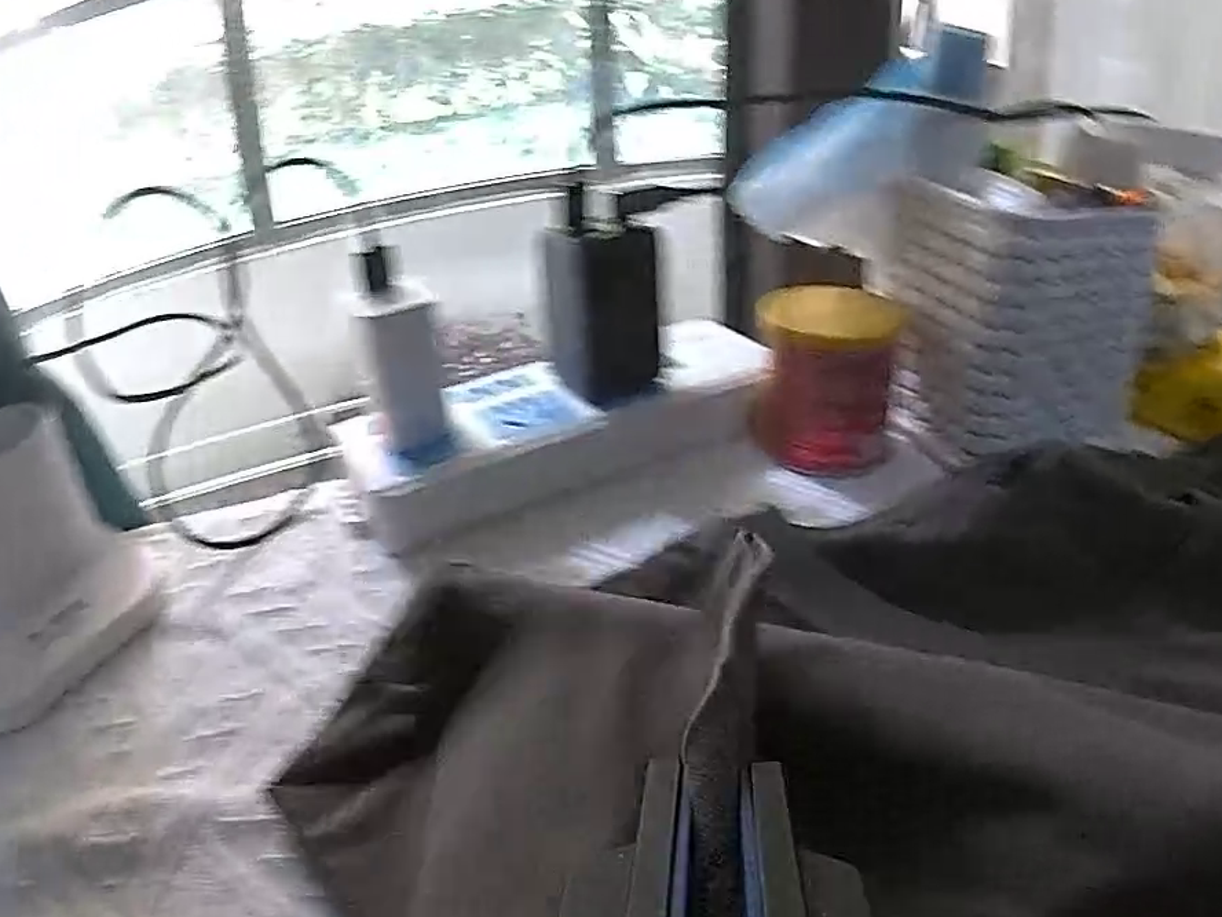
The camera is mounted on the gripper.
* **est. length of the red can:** 7.7 cm
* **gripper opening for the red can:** 4.9 cm
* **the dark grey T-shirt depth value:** 18.2 cm
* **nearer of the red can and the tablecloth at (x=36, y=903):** the tablecloth
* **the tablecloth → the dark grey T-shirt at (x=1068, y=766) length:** 27.4 cm
